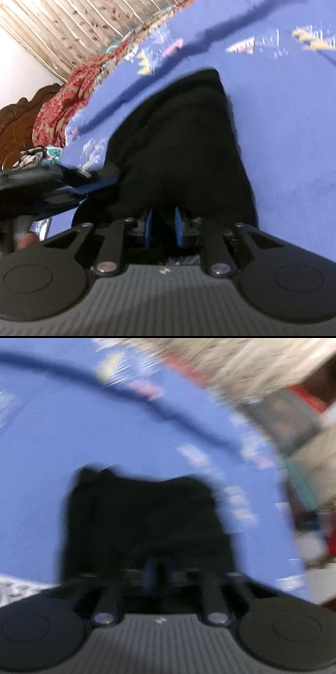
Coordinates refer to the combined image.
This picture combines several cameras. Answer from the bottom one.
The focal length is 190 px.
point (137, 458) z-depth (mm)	296
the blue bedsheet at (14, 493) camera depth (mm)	140
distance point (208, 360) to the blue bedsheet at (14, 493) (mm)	1294
